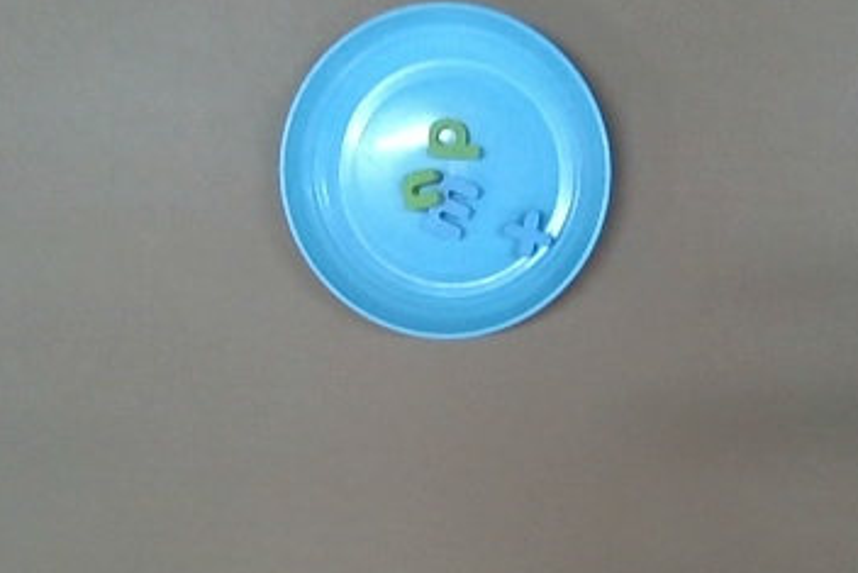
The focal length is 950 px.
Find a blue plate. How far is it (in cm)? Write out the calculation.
Location: (444, 149)
Opposite edges: (446, 3), (446, 337)
Size in the image = 337 - 3 = 334 px
Actual size ~ 20.0 cm
Distance from the camera = focal length * actual size / size in the image = 950 * 20.0 / 334 = 56.9 cm
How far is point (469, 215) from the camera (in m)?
0.588
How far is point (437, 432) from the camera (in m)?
0.618
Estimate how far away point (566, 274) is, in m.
0.576
